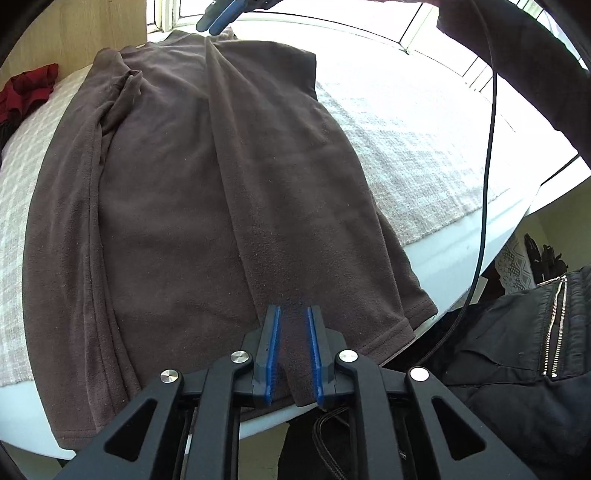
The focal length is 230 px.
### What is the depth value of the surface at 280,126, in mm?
roughly 198 millimeters

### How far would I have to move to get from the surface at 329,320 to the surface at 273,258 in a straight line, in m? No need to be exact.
roughly 0.06 meters

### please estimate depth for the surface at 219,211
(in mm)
roughly 165 millimeters

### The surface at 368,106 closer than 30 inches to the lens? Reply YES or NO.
YES

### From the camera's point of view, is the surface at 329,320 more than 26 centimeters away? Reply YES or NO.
NO

